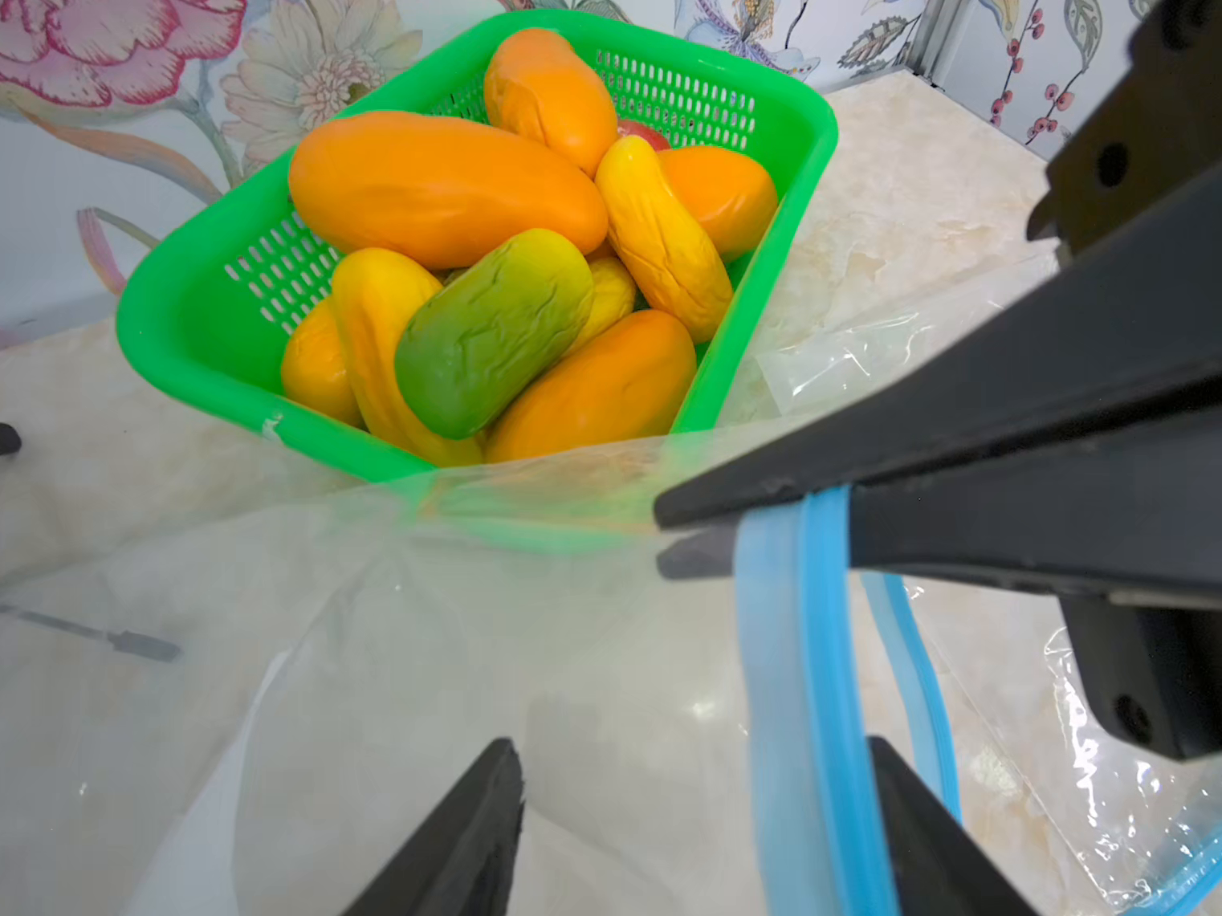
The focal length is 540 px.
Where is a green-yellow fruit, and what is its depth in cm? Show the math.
Location: (503, 319)
Endpoints: (410, 407), (577, 249)
Size in pixels = √((577 − 410)² + (407 − 249)²) = 230 px
Actual size ≈ 10.8 cm
Distance = focal length × actual size ÷ size in pixels = 540 × 10.8 ÷ 230 = 25.4 cm
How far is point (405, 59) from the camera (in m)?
0.38
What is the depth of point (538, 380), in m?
0.26
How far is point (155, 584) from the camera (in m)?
0.26
